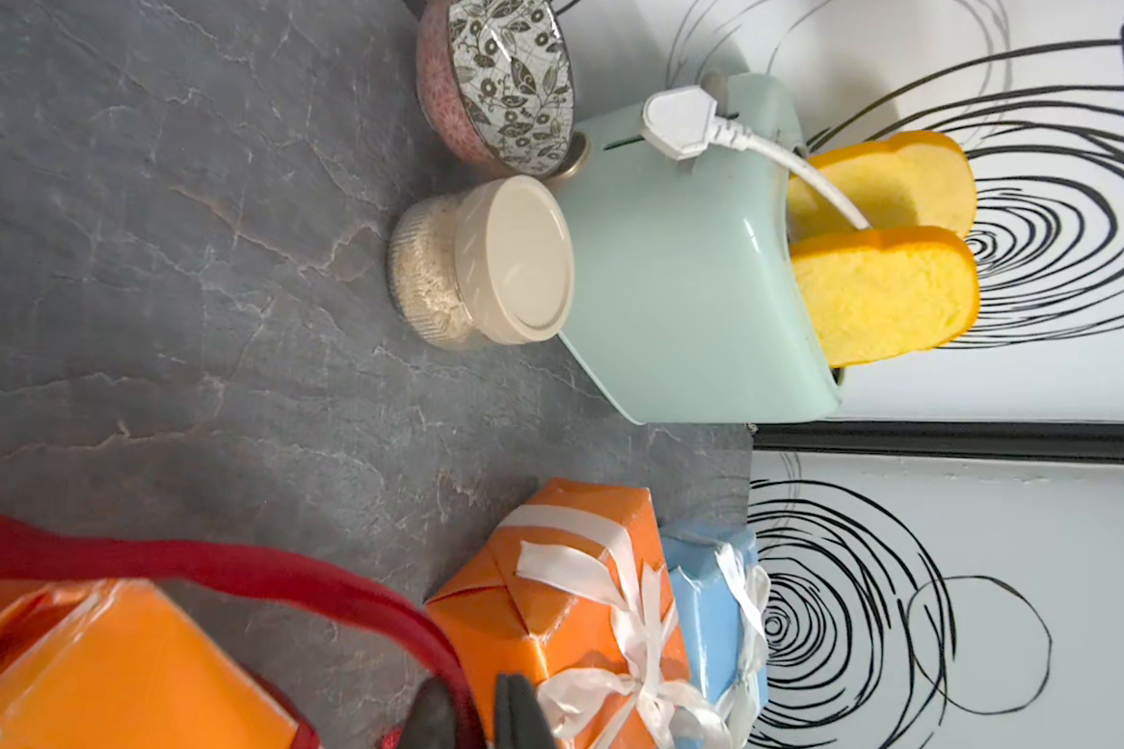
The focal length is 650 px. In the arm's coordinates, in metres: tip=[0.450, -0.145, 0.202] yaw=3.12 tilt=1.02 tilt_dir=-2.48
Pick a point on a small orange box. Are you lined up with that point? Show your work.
Small orange box: pixel (11, 737)
Spot straight below the gripper: (20, 533)
Error right in the image ≈ -0.033 m
Error up in the image ≈ -0.018 m
Image right, in the arm's axes = (cos(yaw), sin(yaw)) = (cos(3.12), sin(3.12)) = (-1.000, 0.022)
Image up, in the arm's axes = (-sin(yaw), cos(yaw)) = (-0.022, -1.000)
Move = error right × image right + error up × image up = -0.033 × (-1.000, 0.022) + (-0.018) × (-0.022, -1.000) = (0.033, 0.017) m
New position = tip + move = (0.450, -0.145) + (0.033, 0.017) = (0.483, -0.128) m
Distance to move = √(0.033² + 0.017²) = 0.037 m
Lined up (within 0.02 m)? 0.037 ≥ 0.02, so no
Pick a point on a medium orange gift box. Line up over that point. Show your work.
Medium orange gift box: pixel (557, 608)
Spot straight below the gripper: (20, 533)
Error right in the image ≈ 0.207 m
Error up in the image ≈ -0.057 m
Image right, in the arm's axes = (cos(yaw), sin(yaw)) = (cos(3.12), sin(3.12)) = (-1.000, 0.022)
Image up, in the arm's axes = (-sin(yaw), cos(yaw)) = (-0.022, -1.000)
Move = error right × image right + error up × image up = 0.207 × (-1.000, 0.022) + (-0.057) × (-0.022, -1.000) = (-0.206, 0.062) m
New position = tip + move = (0.450, -0.145) + (-0.206, 0.062) = (0.244, -0.083) m
Distance to move = √((-0.206)² + 0.062²) = 0.215 m
Lined up before moving (within 0.02 m)? 0.215 ≥ 0.02, so no
